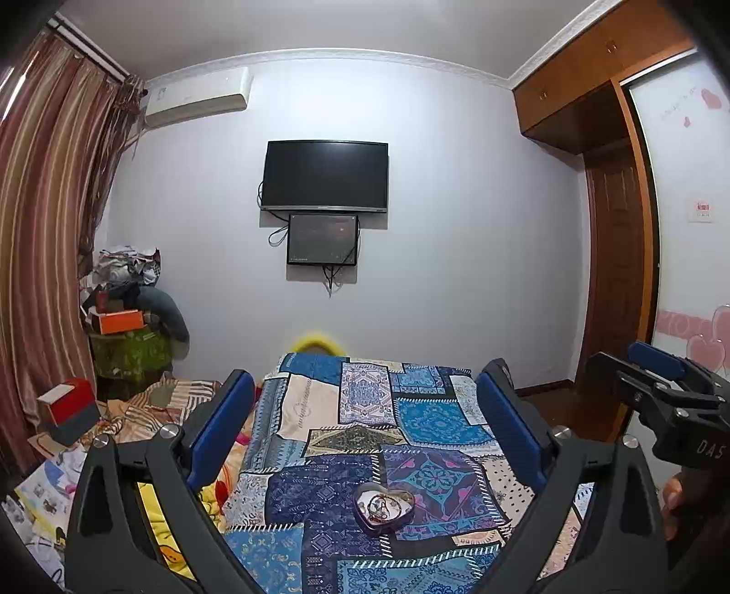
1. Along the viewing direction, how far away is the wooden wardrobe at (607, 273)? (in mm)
approx. 1557mm
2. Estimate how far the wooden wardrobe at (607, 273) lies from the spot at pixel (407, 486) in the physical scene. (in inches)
approx. 85.4in
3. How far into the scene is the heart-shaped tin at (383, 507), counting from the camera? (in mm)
approx. 356mm
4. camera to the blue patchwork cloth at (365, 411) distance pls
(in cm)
approx. 80.2cm
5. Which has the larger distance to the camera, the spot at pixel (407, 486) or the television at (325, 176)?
the television at (325, 176)
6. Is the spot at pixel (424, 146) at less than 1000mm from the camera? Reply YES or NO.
NO
